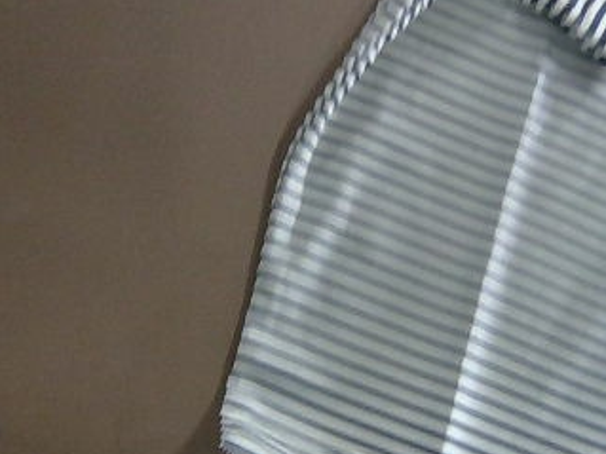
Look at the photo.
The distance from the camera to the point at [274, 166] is 33.8 cm.
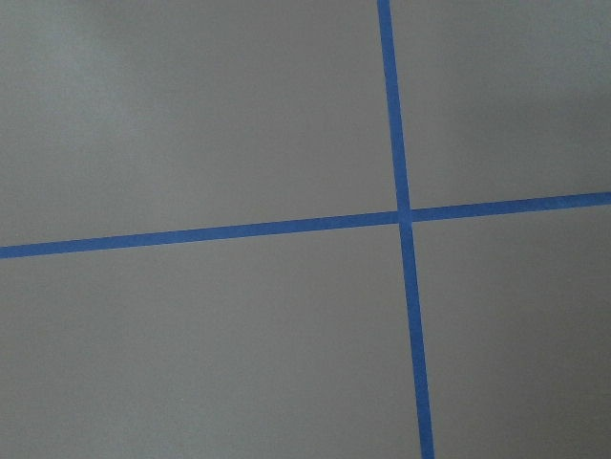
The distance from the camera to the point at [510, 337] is 34.4 cm.
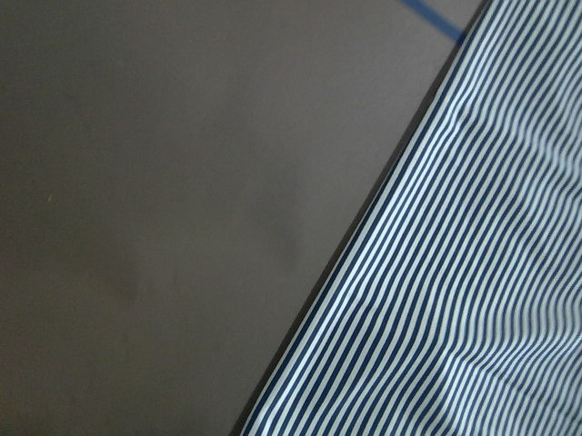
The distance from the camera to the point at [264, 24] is 26.4 cm.
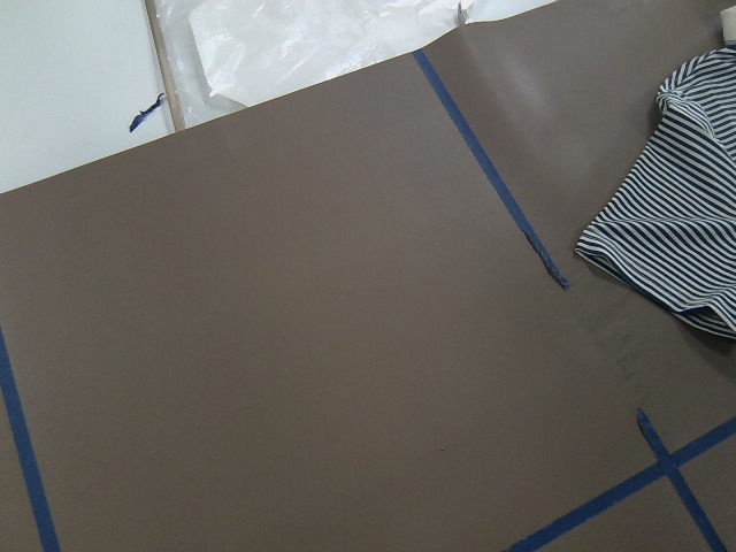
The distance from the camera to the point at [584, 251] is 43.3 cm.
